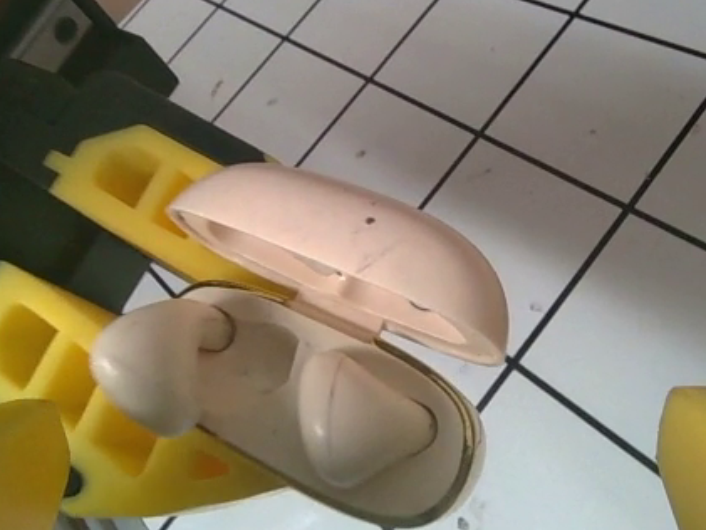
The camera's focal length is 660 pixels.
**Question:** The gripper tips — how far from the open case at x=386, y=455 in inches?
**Answer:** 0.4

